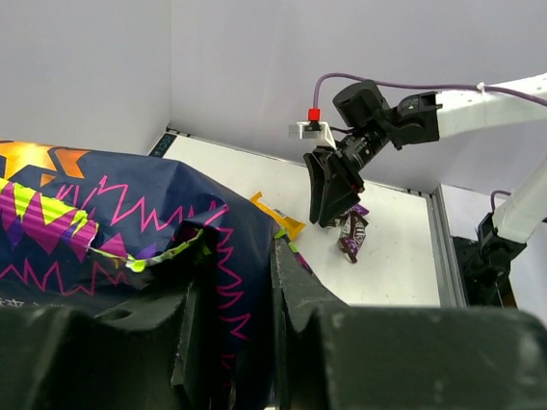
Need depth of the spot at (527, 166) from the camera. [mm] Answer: 955
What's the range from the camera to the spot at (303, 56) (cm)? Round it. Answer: 85
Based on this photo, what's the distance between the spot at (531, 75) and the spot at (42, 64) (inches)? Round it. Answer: 36
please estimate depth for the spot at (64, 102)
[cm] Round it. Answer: 56
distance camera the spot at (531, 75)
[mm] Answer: 796
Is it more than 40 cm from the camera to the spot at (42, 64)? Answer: Yes
